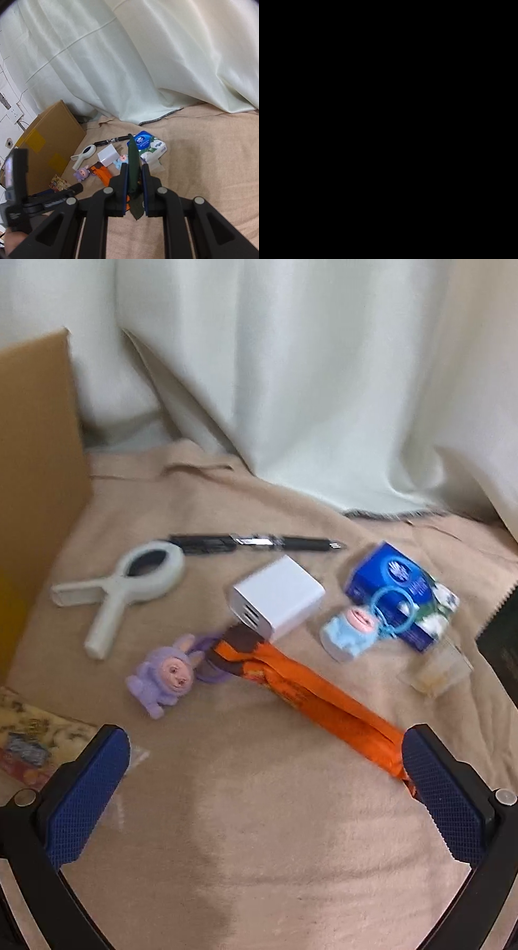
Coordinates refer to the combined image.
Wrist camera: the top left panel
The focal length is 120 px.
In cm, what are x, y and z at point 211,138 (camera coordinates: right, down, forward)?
(15.7, 1.6, 19.6)

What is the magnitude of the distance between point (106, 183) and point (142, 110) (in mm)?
231

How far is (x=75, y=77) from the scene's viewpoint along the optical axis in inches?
12.37

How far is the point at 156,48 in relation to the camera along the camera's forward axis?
18.9 cm

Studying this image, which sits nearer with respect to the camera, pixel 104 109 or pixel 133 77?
pixel 133 77

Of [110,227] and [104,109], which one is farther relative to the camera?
[104,109]

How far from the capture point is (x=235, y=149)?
15.3 cm

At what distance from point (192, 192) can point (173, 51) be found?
23.4cm

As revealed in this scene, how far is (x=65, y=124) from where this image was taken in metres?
0.365

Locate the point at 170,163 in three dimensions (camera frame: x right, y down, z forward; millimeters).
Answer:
(72, 61, 203)

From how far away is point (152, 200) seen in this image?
0.222 feet

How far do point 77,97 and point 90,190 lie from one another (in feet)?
0.921

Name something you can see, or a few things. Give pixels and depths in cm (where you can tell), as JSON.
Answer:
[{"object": "dark green flat packet", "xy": [134, 171], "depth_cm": 10.5}, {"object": "brown cardboard box", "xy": [48, 147], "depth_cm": 30.1}, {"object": "pale curtain", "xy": [134, 59], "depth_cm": 27.4}, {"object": "socket", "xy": [14, 114]}]

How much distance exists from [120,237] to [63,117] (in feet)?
1.206

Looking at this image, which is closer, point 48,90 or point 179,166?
point 179,166

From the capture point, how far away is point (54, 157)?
314 millimetres

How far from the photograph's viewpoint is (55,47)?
246 millimetres

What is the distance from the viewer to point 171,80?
229 mm
